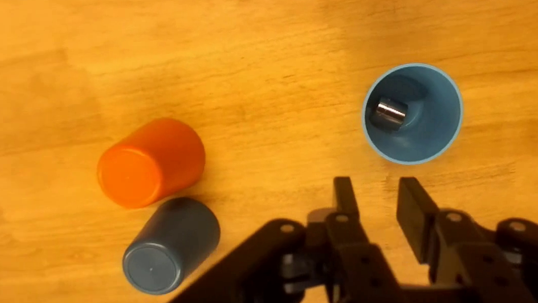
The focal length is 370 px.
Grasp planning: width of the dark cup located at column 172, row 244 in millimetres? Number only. 62
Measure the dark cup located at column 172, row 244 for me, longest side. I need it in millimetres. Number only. 105
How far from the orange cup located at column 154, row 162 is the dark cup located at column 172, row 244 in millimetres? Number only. 73
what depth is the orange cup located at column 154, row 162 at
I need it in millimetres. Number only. 308
